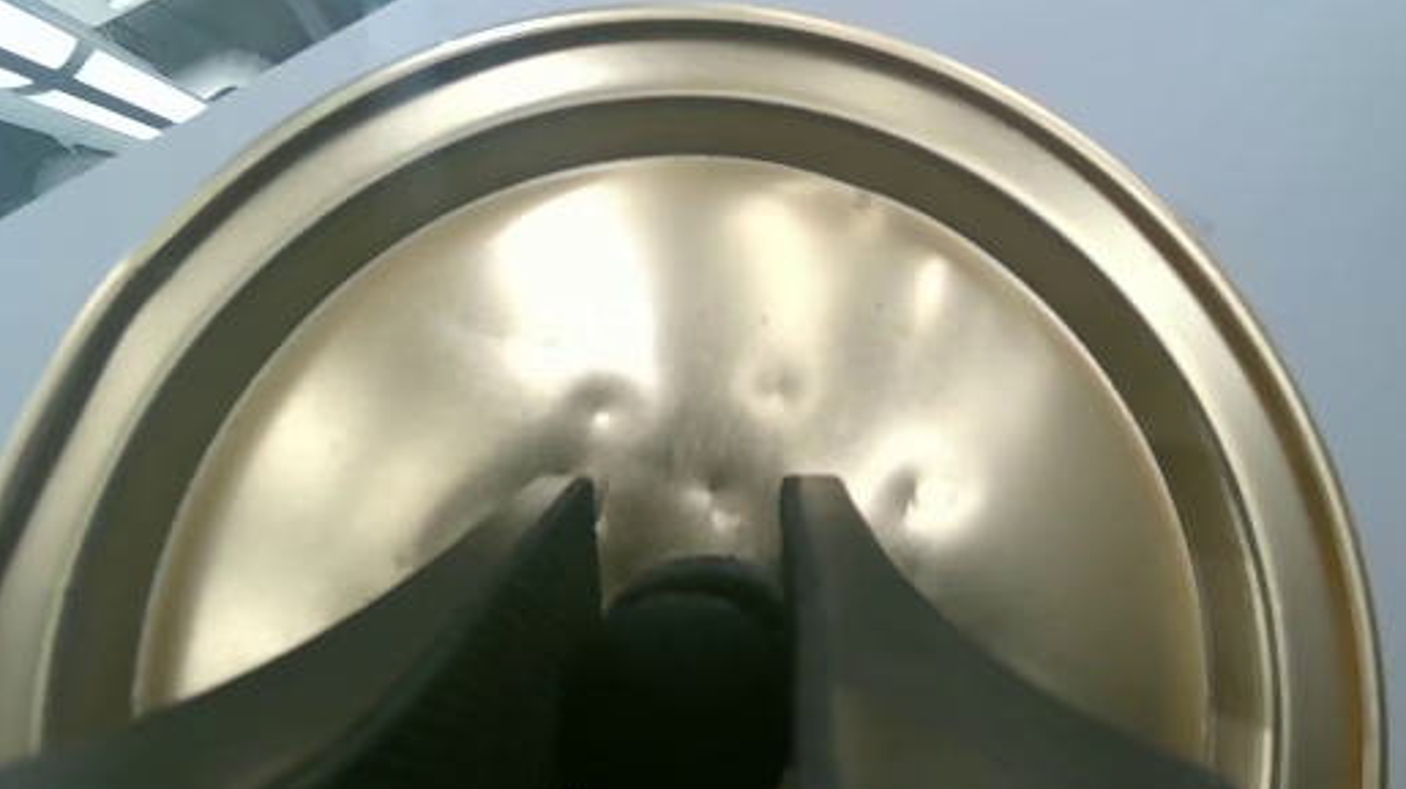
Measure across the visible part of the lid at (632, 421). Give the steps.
Real size ≈ 16.4 cm
Edge pixels: (53, 366), (1336, 488)
Size in pixels = sqrt((1336 - 53)^2 + (488 - 366)^2) = 1289 px
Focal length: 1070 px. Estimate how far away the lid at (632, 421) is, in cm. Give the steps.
Depth = focal length * real size / size in pixels = 1070 * 16.4 / 1289 = 13.6 cm
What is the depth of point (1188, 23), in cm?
24.8
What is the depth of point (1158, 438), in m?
0.14
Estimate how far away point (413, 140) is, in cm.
14.2
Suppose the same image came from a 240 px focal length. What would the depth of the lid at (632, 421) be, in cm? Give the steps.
Depth = focal length * real size / size in pixels = 240 * 16.4 / 1289 = 3.1 cm
